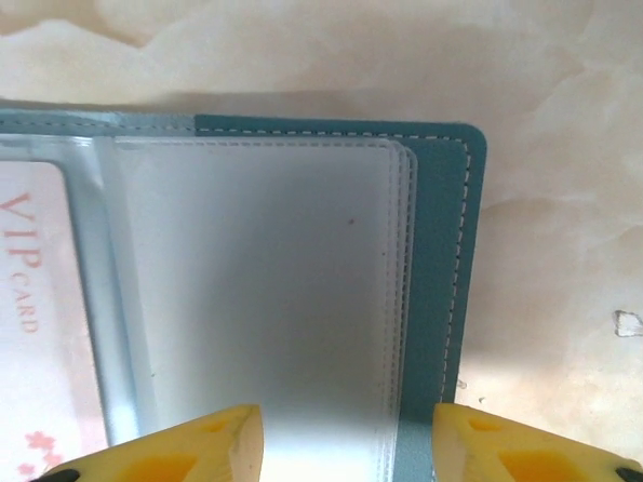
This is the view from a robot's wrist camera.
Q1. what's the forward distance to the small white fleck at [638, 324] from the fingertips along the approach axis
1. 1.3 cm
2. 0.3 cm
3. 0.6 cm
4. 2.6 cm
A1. 4.

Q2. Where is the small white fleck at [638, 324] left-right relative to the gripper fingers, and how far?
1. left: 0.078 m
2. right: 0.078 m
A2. 2.

